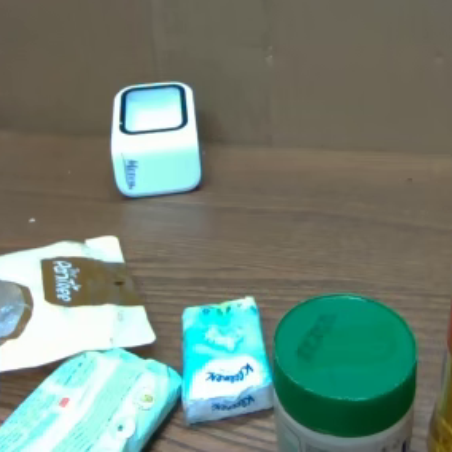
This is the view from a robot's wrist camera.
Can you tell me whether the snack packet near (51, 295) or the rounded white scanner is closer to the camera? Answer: snack packet
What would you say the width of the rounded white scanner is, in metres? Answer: 0.085
